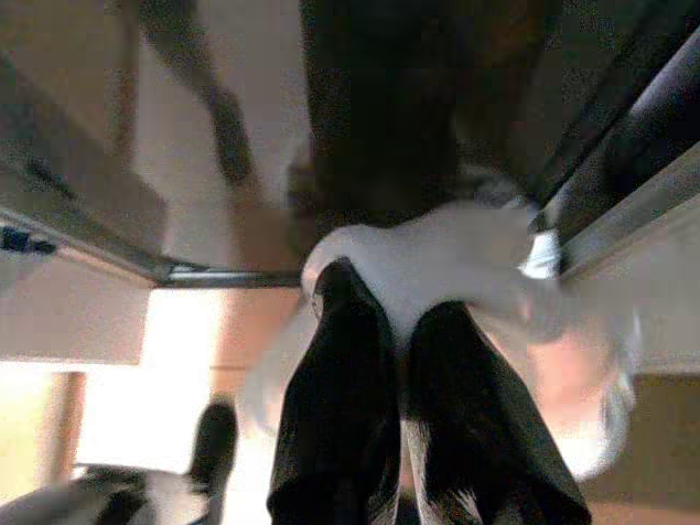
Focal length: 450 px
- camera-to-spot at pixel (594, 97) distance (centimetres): 30
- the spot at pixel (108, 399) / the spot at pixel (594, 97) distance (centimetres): 78
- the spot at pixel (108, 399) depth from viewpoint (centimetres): 73
